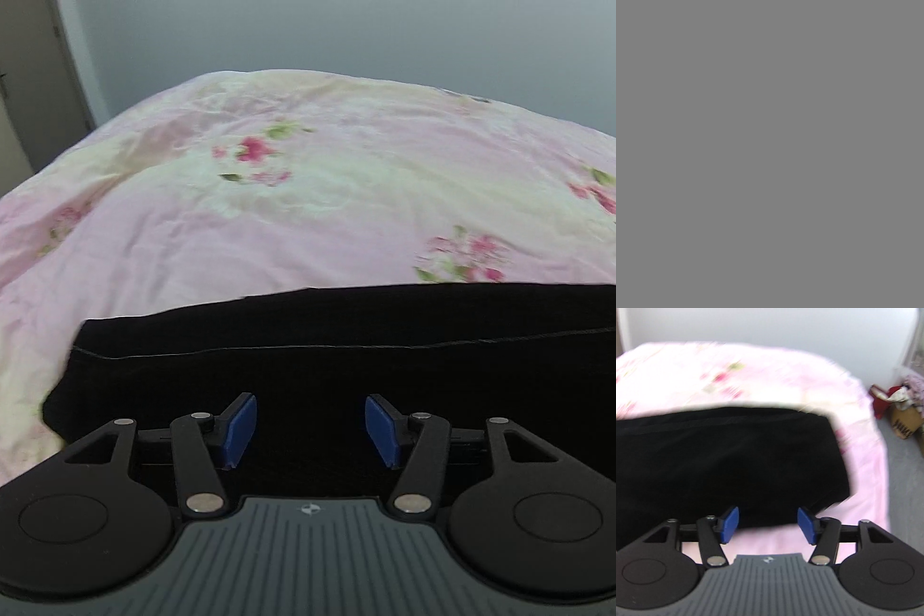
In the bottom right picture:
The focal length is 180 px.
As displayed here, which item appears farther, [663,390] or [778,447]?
[663,390]

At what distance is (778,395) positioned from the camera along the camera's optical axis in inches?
17.23

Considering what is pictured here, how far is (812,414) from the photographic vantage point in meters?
0.340

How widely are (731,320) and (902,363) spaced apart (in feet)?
5.969

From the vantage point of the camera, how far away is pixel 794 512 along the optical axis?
23.0cm

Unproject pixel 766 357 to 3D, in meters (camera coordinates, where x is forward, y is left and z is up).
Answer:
(0.600, 0.015, 0.403)

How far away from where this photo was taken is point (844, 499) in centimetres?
24.7

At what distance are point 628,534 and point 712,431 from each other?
0.241 m

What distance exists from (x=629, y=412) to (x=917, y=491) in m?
1.787

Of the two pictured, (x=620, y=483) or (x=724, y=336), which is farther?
(x=724, y=336)

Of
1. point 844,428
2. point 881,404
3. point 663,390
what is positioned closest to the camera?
point 844,428

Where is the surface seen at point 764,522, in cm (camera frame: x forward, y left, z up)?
(22.0, 0.7, -7.8)

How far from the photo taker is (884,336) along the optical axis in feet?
3.633

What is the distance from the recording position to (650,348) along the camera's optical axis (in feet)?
2.231

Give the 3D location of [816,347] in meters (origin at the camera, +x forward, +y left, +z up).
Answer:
(1.437, -0.454, 1.130)

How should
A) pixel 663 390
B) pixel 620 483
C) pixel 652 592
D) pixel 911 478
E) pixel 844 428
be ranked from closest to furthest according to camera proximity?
pixel 652 592 → pixel 620 483 → pixel 844 428 → pixel 663 390 → pixel 911 478

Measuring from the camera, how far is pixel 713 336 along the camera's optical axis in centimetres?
153.7

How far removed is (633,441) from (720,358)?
1.487 ft

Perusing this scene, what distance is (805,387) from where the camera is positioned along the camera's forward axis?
1.526ft

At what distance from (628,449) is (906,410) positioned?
1.936 meters

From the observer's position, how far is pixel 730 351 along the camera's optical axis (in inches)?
24.57

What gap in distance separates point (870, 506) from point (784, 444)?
0.190 meters

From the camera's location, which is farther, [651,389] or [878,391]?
[878,391]
